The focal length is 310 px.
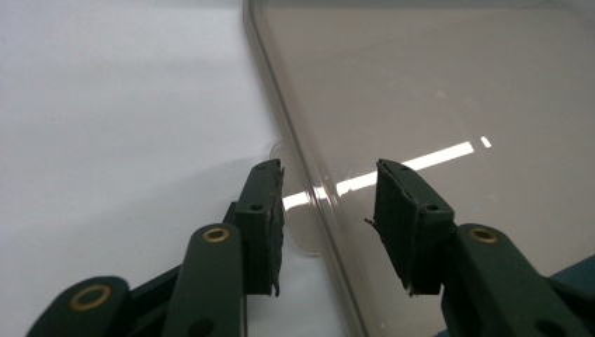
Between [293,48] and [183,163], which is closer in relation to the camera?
[183,163]

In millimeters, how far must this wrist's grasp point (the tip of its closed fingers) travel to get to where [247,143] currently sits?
35

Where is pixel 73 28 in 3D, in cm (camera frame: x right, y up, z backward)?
(-9.2, 5.7, -12.4)

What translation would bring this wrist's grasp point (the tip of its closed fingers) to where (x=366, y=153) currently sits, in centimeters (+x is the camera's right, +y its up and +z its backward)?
(1.8, 1.4, -1.0)

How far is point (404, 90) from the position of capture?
162mm

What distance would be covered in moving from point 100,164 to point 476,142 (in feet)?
0.531

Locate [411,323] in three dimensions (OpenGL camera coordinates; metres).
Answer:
(0.036, -0.049, -0.097)

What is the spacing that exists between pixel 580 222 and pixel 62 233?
21.0 centimetres

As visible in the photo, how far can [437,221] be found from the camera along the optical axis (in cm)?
6.6

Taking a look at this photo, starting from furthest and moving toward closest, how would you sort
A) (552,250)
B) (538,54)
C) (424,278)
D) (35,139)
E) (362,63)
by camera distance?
(538,54), (362,63), (552,250), (35,139), (424,278)

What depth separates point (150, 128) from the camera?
0.114 meters

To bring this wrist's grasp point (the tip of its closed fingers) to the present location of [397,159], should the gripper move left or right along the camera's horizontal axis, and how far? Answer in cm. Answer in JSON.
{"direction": "right", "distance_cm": 3.3}

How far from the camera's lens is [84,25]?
125 mm

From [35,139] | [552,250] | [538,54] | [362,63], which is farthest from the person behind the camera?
[538,54]

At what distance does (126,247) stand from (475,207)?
13.3 centimetres

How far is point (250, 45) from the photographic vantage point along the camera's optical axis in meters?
0.144

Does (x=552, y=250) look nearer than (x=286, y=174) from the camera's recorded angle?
No

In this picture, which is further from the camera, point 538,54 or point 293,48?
point 538,54

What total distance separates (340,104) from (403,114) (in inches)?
1.21

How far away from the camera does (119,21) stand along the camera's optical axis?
0.131m

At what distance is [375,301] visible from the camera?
96 mm

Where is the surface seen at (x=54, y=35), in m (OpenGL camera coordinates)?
(-0.097, 0.053, -0.120)

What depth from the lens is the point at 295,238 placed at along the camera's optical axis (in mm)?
97

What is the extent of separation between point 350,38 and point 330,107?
2.03 inches

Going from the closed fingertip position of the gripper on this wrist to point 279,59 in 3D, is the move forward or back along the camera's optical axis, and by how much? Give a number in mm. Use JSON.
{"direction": "forward", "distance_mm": 33}

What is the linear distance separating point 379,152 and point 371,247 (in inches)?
1.67

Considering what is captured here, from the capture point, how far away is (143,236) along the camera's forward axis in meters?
0.097
